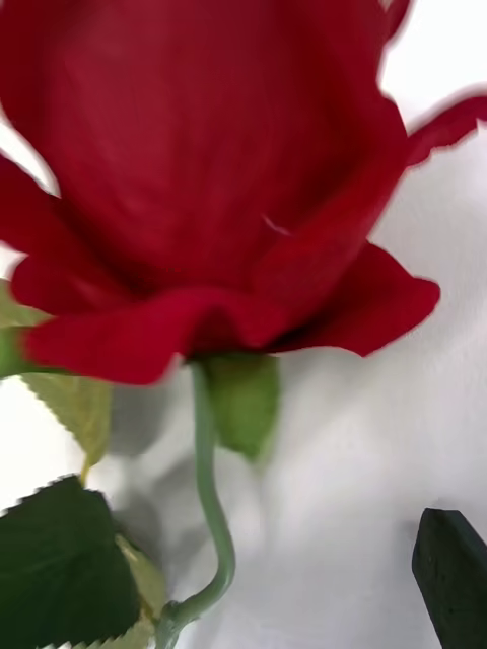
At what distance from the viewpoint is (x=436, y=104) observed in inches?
3.97

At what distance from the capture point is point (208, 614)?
12.1 centimetres

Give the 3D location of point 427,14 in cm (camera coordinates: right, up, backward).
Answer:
(4.7, 7.9, -10.0)

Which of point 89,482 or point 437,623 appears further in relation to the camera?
point 89,482

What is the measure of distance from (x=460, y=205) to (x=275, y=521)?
0.330ft

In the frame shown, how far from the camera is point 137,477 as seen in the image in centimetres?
12.2

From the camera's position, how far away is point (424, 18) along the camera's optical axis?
0.100 metres

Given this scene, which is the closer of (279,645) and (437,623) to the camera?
(437,623)

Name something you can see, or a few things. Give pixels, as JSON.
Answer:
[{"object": "bloom", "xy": [193, 171]}]

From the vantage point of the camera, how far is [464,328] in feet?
0.338

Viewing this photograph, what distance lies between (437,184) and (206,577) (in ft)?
0.427

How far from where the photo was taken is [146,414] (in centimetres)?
12.0

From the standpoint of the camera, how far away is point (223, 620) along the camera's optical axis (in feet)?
0.393

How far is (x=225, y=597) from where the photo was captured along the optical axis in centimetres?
11.9

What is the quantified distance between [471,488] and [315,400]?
4.7cm

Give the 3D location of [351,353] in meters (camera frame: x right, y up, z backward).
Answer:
(0.030, -0.008, -0.108)

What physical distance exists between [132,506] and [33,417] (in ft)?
0.139
